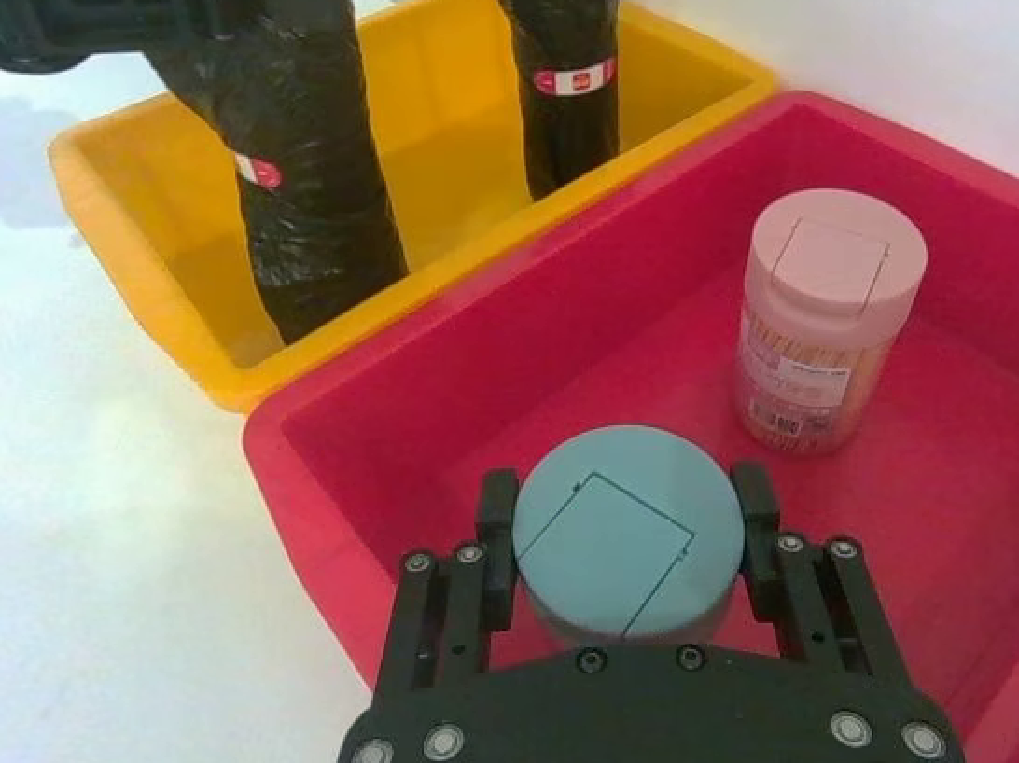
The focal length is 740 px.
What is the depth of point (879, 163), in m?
0.270
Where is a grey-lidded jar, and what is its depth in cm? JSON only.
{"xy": [624, 532], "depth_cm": 14.4}
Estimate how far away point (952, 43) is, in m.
0.247
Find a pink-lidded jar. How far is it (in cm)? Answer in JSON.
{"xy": [825, 314], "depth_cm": 20.0}
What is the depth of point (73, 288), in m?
0.324
